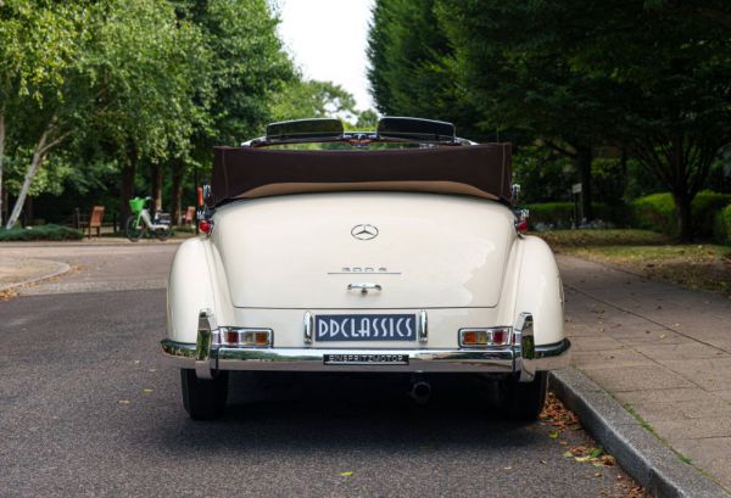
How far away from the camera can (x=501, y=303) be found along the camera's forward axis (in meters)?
5.09

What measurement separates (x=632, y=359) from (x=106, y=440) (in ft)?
11.6

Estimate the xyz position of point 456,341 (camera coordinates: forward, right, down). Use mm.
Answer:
(4961, 443, 452)

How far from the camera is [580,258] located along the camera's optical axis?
17141 mm

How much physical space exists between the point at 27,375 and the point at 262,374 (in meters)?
1.69

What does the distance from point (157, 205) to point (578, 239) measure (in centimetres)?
2272

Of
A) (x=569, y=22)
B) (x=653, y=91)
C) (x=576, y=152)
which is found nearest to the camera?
(x=569, y=22)

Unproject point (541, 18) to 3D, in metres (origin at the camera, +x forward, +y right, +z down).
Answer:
(13.36, 2.32, -3.03)

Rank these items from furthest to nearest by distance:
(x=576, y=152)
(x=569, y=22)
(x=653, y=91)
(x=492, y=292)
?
1. (x=576, y=152)
2. (x=653, y=91)
3. (x=569, y=22)
4. (x=492, y=292)

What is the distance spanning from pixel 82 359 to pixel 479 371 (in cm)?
405

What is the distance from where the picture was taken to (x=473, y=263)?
515 centimetres

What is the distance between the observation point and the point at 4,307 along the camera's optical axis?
12242 mm

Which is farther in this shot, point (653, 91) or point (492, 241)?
point (653, 91)

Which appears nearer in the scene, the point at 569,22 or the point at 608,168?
the point at 569,22

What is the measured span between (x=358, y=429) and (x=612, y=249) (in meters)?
14.7

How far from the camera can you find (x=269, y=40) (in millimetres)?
41531

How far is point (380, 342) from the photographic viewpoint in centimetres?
493

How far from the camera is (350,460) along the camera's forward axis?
15.7 feet

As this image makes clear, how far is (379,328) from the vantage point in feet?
16.2

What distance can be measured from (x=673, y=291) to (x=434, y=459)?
23.4 feet

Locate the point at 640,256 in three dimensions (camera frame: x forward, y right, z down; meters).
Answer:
(16.95, 4.59, 0.12)

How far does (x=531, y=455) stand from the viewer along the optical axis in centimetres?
488

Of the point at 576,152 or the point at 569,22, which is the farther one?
the point at 576,152
